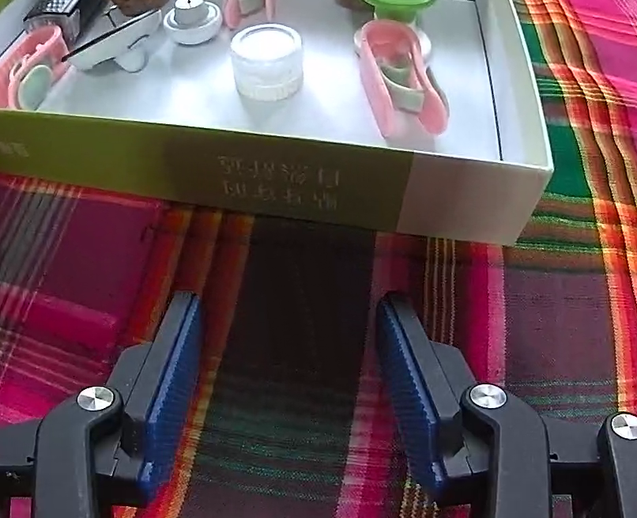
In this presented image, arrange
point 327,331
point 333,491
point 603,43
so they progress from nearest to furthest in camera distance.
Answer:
point 333,491
point 327,331
point 603,43

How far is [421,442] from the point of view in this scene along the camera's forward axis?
8.2cm

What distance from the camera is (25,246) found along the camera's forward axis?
142mm

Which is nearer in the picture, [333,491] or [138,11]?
[333,491]

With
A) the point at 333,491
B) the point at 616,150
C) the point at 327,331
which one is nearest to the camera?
the point at 333,491

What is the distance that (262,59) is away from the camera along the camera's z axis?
15.9cm

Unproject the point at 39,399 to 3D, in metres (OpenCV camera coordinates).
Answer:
(-0.076, 0.043, 0.117)

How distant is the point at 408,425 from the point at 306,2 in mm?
192

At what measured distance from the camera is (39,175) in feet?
0.488

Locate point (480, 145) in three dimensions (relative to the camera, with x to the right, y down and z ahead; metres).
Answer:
(0.057, -0.038, 0.160)

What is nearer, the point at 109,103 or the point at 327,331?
the point at 327,331

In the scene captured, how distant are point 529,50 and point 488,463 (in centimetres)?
18.9

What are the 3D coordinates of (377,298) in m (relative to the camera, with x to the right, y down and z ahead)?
(0.016, 0.011, 0.135)

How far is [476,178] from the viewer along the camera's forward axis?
117 mm

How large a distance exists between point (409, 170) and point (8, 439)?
10.6 centimetres

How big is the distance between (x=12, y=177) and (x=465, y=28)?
0.202m

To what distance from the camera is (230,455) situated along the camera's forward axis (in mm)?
113

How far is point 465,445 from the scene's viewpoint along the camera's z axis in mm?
77

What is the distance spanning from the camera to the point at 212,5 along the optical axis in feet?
0.614

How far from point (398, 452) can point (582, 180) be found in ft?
0.366

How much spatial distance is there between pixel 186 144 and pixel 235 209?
0.097 feet

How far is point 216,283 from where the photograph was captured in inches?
5.40

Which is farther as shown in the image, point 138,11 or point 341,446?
point 138,11
